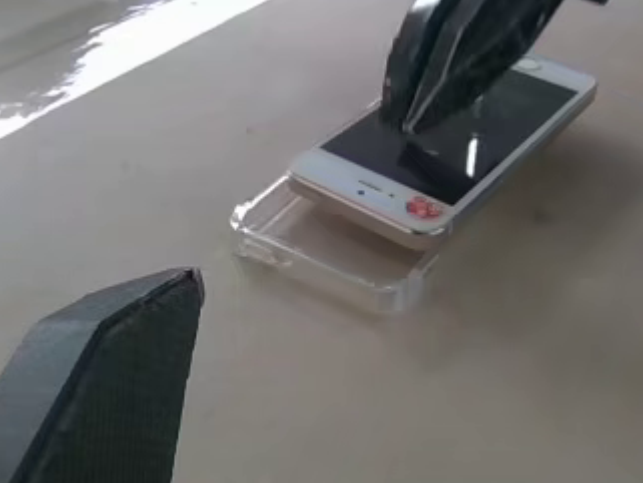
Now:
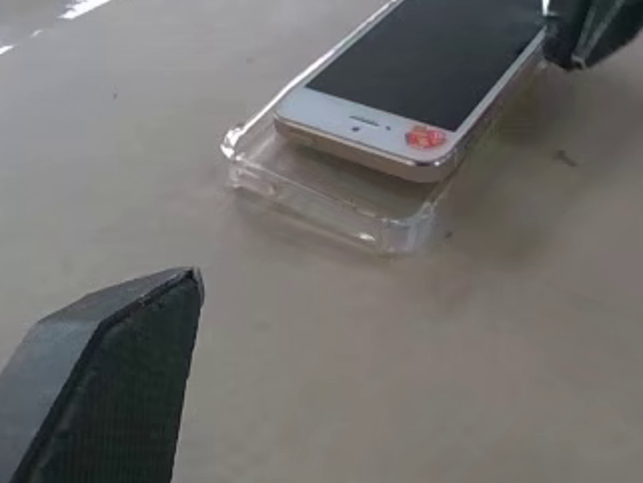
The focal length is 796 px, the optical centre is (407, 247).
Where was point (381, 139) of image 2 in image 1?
[384, 205]
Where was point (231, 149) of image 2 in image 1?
[238, 222]
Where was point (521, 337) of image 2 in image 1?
[513, 393]
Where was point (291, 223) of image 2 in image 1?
[294, 287]
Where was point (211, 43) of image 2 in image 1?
[215, 115]
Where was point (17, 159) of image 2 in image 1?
[35, 230]
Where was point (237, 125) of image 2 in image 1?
[245, 200]
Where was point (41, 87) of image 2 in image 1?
[56, 160]
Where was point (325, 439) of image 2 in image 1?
out of view
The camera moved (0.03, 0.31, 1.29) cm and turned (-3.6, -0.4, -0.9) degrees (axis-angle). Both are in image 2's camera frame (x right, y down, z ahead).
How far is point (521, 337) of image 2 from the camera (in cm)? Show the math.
Same point in image 1: (513, 393)
Lens distortion: small
Without the rotation = (513, 393) rotated by (3.6, 0.4, 0.9) degrees = (516, 344)
Parallax in y = 344 − 337 = 7 px, too small to triangulate
Estimated depth ≈ 18.2 cm
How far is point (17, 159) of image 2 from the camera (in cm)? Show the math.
Same point in image 1: (35, 230)
Lens distortion: small
Without the rotation = (35, 230) rotated by (3.6, 0.4, 0.9) degrees = (41, 174)
Parallax in x = 41 − 17 = 24 px
Pixels from centre = 41 − 407 = -366 px
Depth = (focal length × move right − pixels from centre × move ahead) ÷ parallax = (796 × 0.03 − (-366) × 1.29) ÷ 24 = (23.88 − (-472.14)) ÷ 24 = 496.02 ÷ 24 = 20.7 cm
